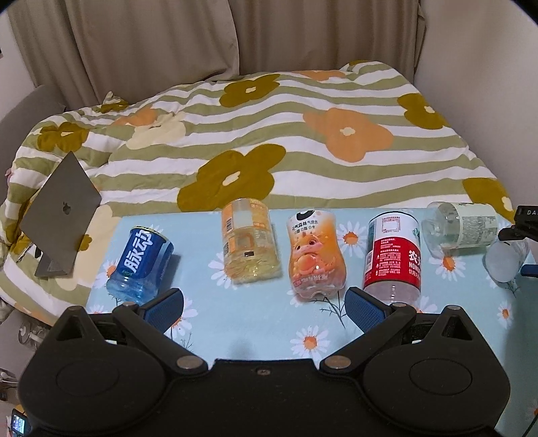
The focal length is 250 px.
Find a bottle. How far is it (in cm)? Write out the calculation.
Location: (249, 249)
Edges: (223, 244), (273, 235)
Size in pixels = sqrt((273 - 223)^2 + (244 - 235)^2) = 51 px
Actual size: about 5.5 cm
Depth = focal length * actual size / size in pixels = 250 * 5.5 / 51 = 27.0 cm
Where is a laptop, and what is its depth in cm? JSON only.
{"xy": [56, 220], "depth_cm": 50.3}
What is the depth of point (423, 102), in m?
0.761
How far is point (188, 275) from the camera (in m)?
0.308
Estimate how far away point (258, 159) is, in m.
0.663
